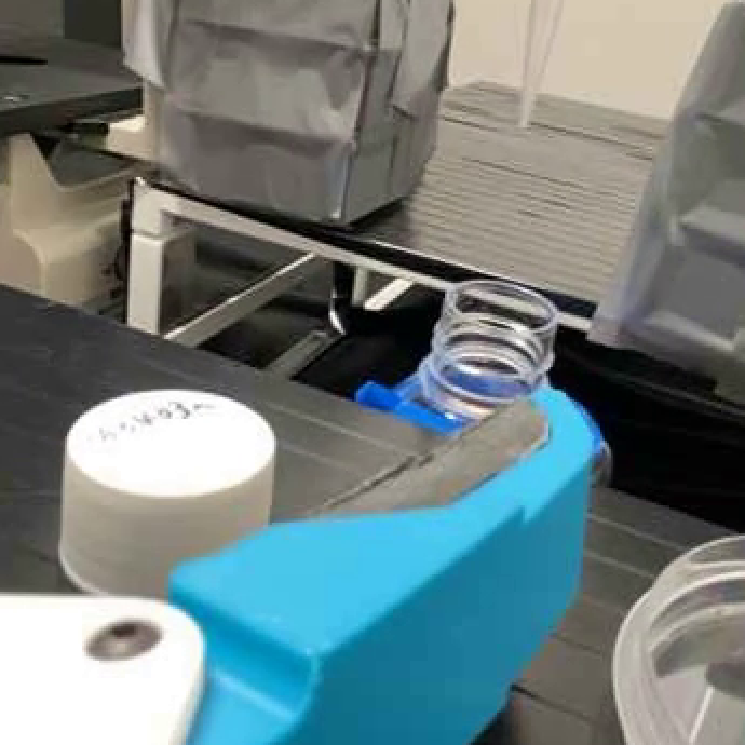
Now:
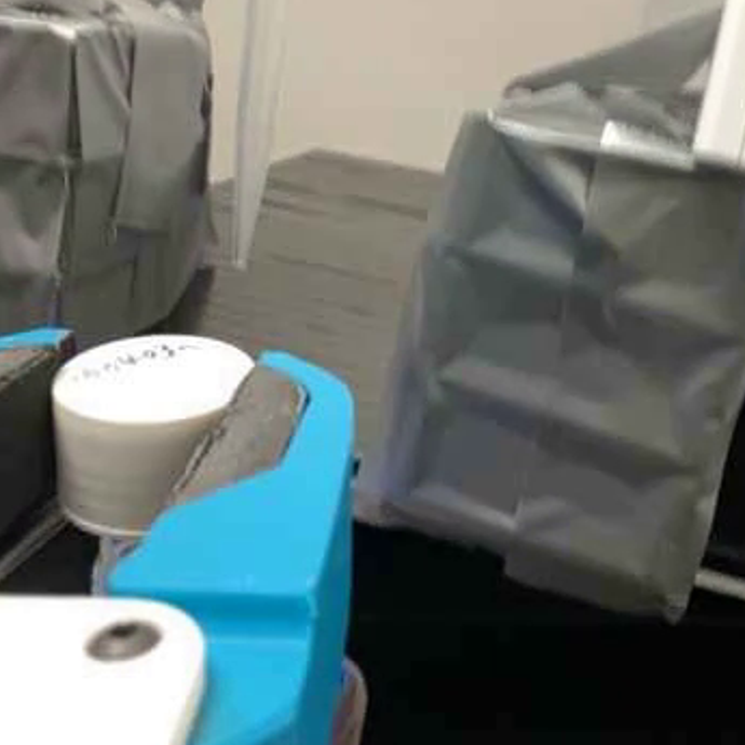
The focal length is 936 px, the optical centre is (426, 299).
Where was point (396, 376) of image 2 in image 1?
[641, 222]
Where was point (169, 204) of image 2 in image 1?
[422, 95]
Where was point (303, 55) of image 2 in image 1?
out of view
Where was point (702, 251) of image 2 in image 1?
out of view
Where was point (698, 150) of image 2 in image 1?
out of view
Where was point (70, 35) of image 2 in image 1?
out of view
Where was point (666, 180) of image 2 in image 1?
out of view
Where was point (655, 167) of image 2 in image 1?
out of view
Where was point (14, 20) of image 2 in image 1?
out of view
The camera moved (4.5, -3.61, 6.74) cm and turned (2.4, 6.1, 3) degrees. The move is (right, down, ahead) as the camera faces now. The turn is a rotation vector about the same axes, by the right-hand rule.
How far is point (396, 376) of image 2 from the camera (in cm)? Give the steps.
In image 1: (641, 222)
Lens distortion: small
Corrected for the turn = (641, 222) rotated by (-2.4, -6.1, -3) degrees = (535, 254)
Shift in x = 535 - 396 = 139 px
Pixels from centre = 535 - 426 = 109 px
Depth = (focal length * move right - pixels from centre * move ahead) / shift = (936 * 4.5 - 109 * 6.74) / 139 = (4212 - 734.66) / 139 = 3477.34 / 139 = 25.0 cm
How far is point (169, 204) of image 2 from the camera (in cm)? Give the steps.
In image 1: (422, 95)
Lens distortion: small
Corrected for the turn = (422, 95) rotated by (-2.4, -6.1, -3) degrees = (313, 138)
Shift in x = 313 - 169 = 144 px
Pixels from centre = 313 - 426 = -113 px
Depth = (focal length * move right - pixels from centre * move ahead) / shift = (936 * 4.5 - (-113) * 6.74) / 144 = (4212 - (-761.62)) / 144 = 4973.62 / 144 = 34.5 cm
